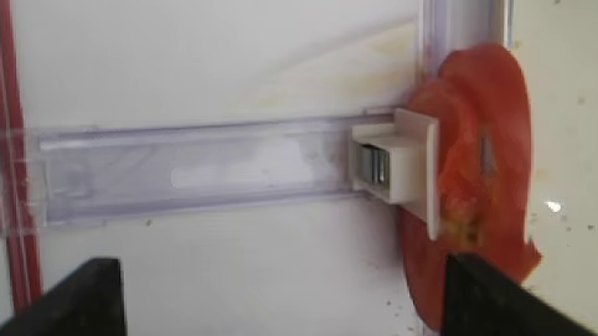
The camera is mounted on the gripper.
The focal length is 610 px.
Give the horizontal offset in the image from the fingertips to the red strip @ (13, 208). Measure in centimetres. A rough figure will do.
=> left 10
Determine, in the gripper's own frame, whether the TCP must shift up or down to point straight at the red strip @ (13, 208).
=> down
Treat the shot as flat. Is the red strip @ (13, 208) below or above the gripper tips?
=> above
